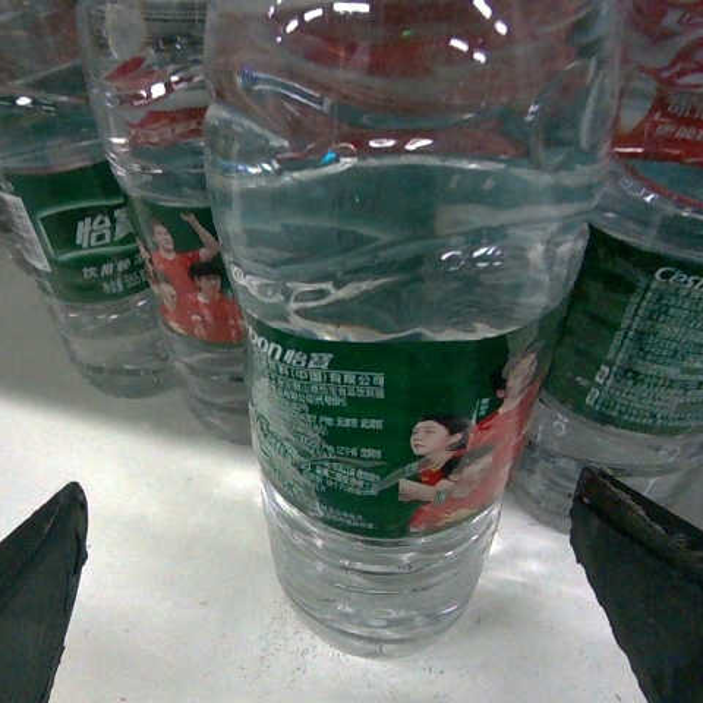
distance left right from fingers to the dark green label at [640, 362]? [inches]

Something like 3.2 in to the right.

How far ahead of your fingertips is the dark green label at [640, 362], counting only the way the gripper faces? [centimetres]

4.8 cm in the pointing direction.

